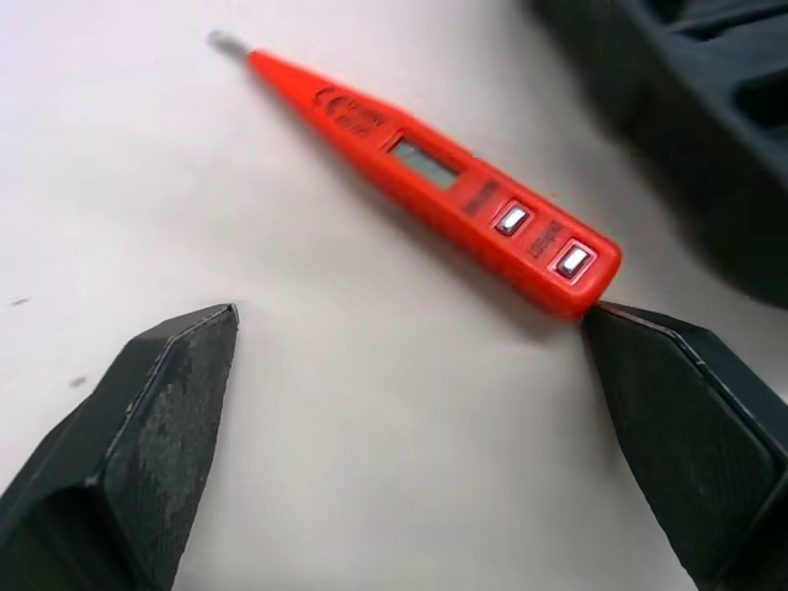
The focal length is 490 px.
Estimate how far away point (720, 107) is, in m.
0.086
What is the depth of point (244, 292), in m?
0.104
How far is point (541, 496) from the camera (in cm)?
8.5
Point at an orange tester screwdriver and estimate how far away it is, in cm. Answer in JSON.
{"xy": [559, 261], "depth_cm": 9.2}
